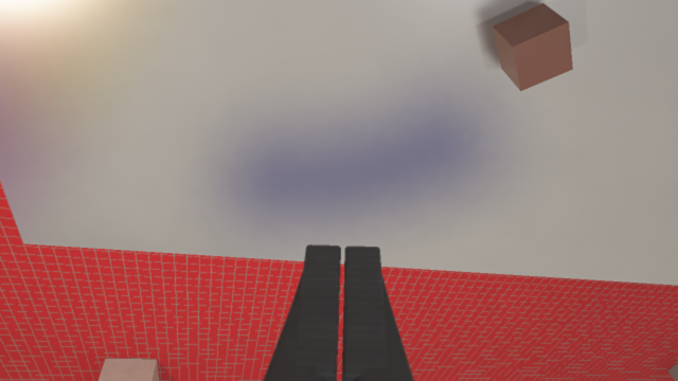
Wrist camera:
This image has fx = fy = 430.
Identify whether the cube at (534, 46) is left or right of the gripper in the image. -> Right.
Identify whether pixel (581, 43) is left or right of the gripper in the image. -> Right.
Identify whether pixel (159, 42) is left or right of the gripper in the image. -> Left.
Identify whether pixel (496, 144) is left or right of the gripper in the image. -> Right.
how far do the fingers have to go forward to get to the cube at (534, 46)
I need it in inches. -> Approximately 6.4 inches.
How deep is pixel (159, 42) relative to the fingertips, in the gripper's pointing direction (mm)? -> Approximately 167 millimeters.
